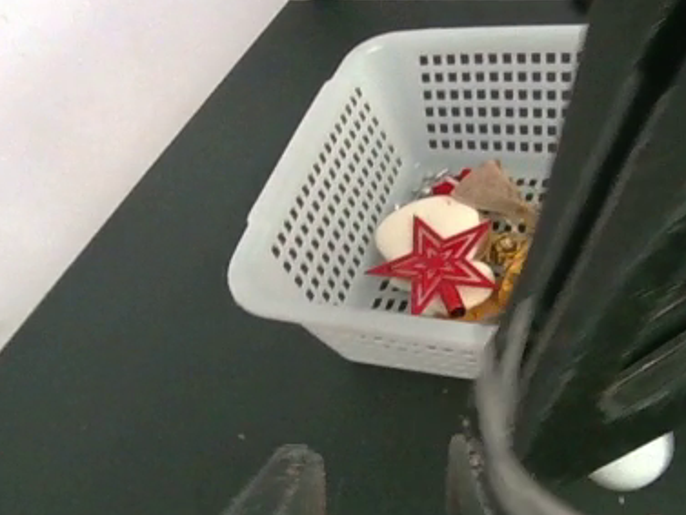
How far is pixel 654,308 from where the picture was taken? That's 10.0 centimeters.
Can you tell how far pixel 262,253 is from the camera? The camera is 42.1 centimeters from pixel 262,253.
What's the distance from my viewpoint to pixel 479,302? I'd estimate 44.8 centimeters.
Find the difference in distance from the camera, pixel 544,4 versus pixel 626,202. 60.7 centimeters, approximately.
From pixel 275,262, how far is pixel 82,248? 26.9 centimeters
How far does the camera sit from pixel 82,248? About 62.5 centimeters from the camera.
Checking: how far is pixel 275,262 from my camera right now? Approximately 42.8 centimeters.
